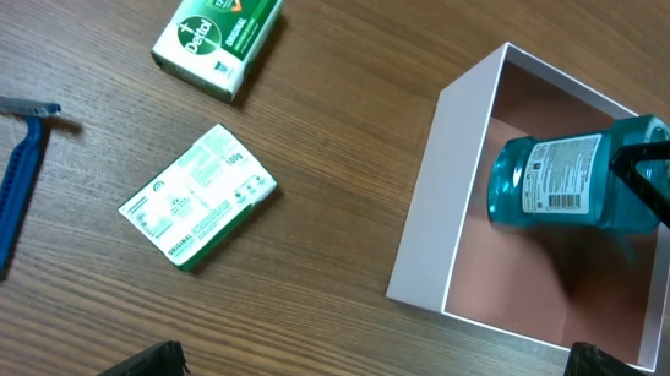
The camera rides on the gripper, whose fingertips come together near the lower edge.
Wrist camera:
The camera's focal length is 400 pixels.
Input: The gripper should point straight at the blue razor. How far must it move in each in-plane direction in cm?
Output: 20.7 to the left, 2.7 up
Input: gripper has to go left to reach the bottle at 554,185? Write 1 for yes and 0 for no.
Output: 0
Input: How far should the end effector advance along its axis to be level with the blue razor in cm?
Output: 17.2
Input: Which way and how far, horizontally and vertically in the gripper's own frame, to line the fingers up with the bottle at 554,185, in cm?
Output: 12.8 to the right, 3.0 down
